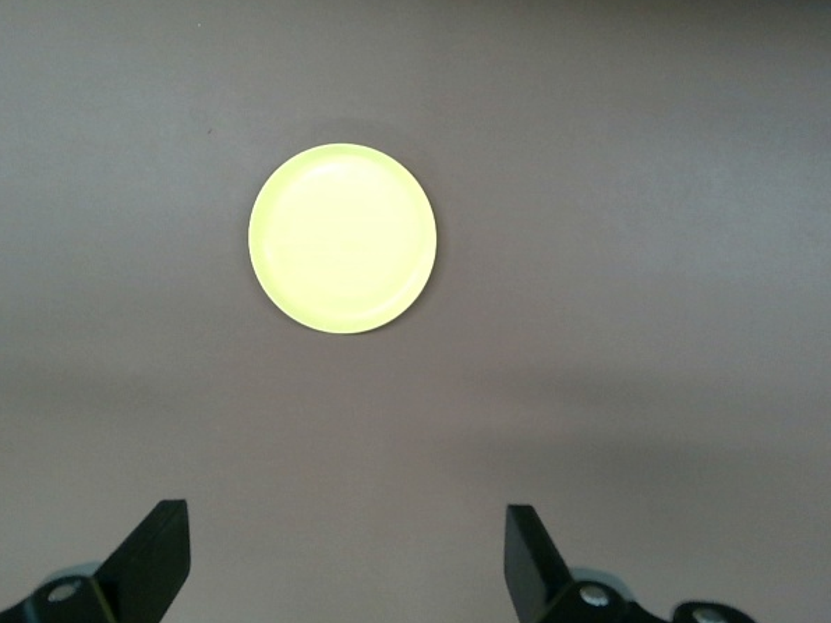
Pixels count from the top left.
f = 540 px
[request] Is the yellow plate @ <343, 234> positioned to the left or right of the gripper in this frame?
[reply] Left, as far as I can tell.
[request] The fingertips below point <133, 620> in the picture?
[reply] No.
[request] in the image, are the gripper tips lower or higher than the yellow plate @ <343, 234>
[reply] The gripper tips are lower in the image.
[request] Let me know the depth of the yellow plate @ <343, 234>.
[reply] I'd estimate 53.8 centimetres.
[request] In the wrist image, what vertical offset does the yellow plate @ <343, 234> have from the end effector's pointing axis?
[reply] Estimate: 10.2 centimetres up.
